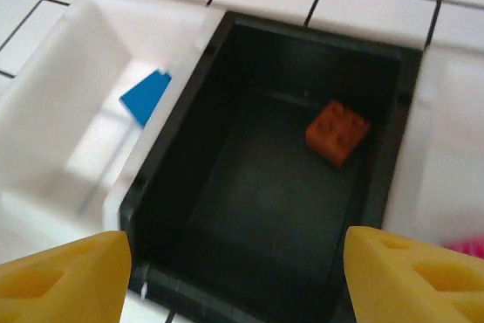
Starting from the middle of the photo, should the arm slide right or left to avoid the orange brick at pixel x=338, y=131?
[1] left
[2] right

[1] left

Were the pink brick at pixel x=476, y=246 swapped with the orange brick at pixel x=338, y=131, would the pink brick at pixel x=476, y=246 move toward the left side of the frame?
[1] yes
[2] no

[1] yes

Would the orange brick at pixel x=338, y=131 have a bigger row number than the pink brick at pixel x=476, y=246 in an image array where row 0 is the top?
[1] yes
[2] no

[2] no

